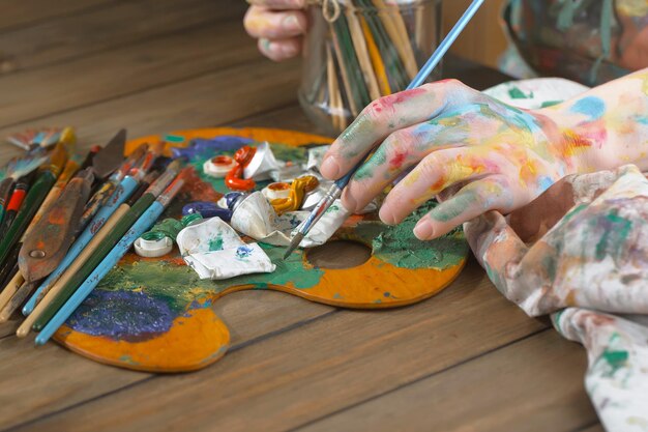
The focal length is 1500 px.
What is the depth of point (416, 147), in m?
0.973
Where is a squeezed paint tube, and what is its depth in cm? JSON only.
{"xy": [284, 224], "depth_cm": 102.6}
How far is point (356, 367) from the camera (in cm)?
89.0
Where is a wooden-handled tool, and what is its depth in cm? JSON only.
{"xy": [55, 230], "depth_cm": 97.8}
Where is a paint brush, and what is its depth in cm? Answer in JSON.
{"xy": [112, 258], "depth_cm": 97.7}
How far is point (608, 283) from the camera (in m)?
0.886
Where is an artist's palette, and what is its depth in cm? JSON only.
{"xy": [182, 303], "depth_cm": 94.4}
